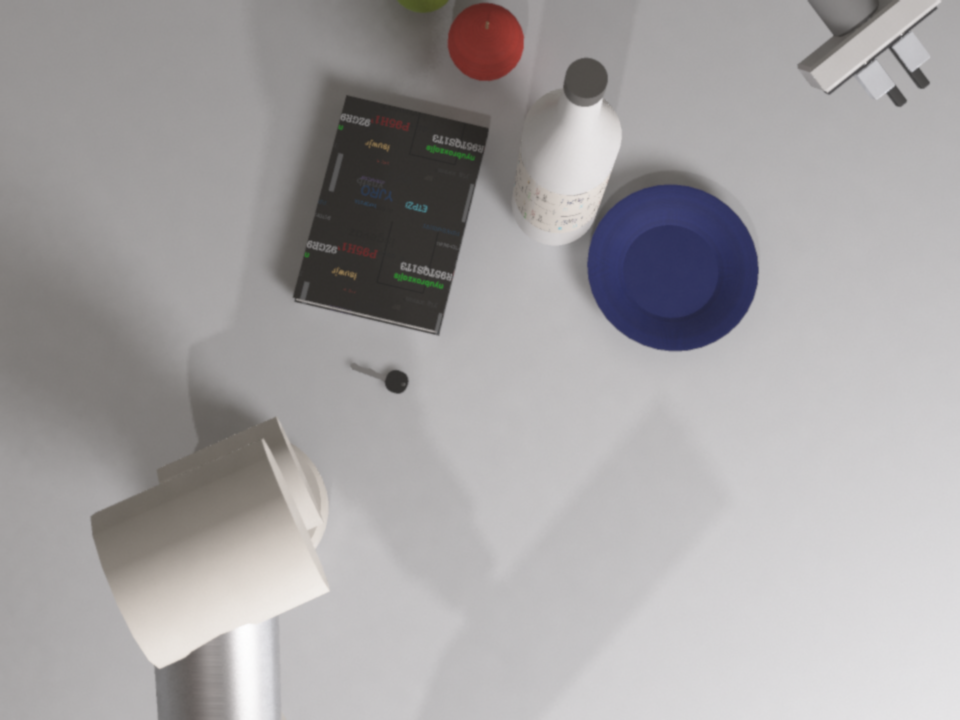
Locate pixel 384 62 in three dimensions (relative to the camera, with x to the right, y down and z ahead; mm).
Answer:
(-86, -269, 1371)

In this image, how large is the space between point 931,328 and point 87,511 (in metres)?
0.75

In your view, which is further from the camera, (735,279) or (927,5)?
(735,279)

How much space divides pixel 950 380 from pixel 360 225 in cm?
53.3

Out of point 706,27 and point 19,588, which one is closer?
point 19,588

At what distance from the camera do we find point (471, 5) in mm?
1336

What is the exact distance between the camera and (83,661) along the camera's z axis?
1.26 metres

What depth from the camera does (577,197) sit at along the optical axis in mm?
1204

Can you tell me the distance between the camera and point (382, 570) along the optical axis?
128.4 centimetres

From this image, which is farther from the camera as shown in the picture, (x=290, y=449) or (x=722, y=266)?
(x=722, y=266)

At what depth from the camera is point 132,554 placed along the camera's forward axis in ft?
2.57

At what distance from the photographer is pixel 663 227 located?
1.34m

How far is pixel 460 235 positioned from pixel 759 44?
1.085 ft

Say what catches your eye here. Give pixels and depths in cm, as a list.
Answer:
- book [391,215]: 132.6 cm
- plate [673,267]: 133.7 cm

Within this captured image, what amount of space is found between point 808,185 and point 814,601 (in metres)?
0.37

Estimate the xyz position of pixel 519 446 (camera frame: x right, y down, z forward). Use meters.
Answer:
(0.034, 0.074, 1.308)

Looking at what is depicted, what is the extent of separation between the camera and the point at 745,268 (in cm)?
132.8

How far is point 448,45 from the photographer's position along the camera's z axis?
4.385 feet
